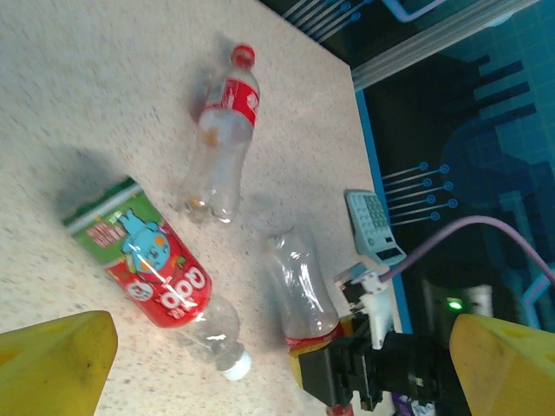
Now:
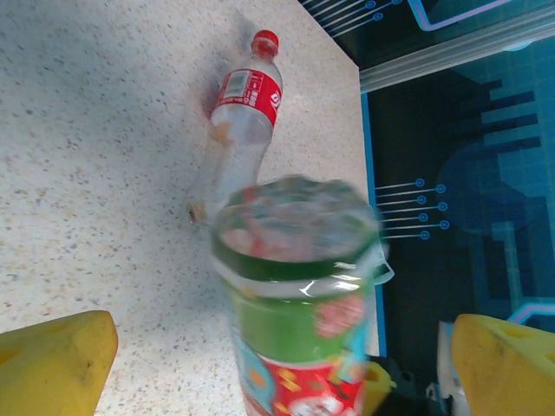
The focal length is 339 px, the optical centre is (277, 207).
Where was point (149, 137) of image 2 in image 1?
[146, 145]
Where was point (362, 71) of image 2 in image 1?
[353, 69]
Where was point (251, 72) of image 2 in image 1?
[227, 80]
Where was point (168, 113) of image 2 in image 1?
[161, 125]
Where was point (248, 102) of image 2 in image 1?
[226, 106]
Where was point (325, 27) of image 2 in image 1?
[310, 34]
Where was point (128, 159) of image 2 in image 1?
[129, 164]
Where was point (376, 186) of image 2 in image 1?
[382, 176]
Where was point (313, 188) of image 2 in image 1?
moved
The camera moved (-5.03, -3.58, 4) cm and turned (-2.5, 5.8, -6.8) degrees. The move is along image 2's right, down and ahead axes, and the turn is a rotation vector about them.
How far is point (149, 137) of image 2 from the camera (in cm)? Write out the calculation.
Match in image 1: (146, 145)
Lens distortion: small
Without the rotation = (146, 145) rotated by (2.5, -5.8, 6.8) degrees = (113, 108)
Parallax in x = 113 - 149 = -36 px
Pixels from centre = 113 - 277 = -164 px
Depth = (focal length * move right - pixels from centre * move ahead) / parallax = (339 * (-5.03) - (-164) * 4) / (-36) = (-1705.17 - (-656)) / (-36) = -1049.17 / (-36) = 29.1 cm
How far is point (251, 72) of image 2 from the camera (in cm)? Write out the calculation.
Match in image 1: (227, 80)
Lens distortion: small
Without the rotation = (227, 80) rotated by (2.5, -5.8, 6.8) degrees = (207, 53)
Parallax in x = 207 - 251 = -44 px
Pixels from centre = 207 - 277 = -70 px
Depth = (focal length * move right - pixels from centre * move ahead) / parallax = (339 * (-5.03) - (-70) * 4) / (-44) = (-1705.17 - (-280)) / (-44) = -1425.17 / (-44) = 32.4 cm
